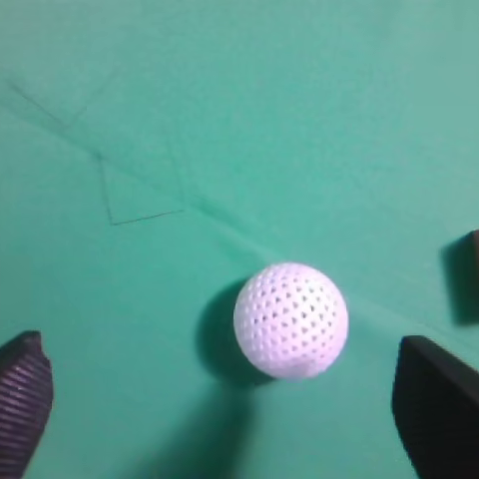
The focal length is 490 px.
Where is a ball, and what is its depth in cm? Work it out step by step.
Position in the image: (291, 320)
Edge pixels: (291, 262), (291, 378)
Size in the image = 378 - 262 = 116 px
Physical size ≈ 4.1 cm
Depth = focal length × physical size / size in the image = 490 × 4.1 / 116 = 17.3 cm
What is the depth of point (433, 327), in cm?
20.1
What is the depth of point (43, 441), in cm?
9.3
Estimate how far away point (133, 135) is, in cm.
21.6
